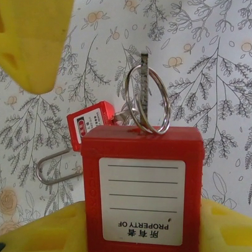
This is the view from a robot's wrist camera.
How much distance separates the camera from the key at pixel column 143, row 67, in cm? around 7.5 cm
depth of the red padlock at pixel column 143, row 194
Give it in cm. around 7.6 cm
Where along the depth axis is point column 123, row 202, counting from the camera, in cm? around 7.7 cm
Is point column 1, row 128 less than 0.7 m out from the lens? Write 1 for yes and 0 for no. 1
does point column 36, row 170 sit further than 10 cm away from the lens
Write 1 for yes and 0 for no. 1
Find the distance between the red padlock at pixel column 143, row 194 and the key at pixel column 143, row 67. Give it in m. around 0.039 m
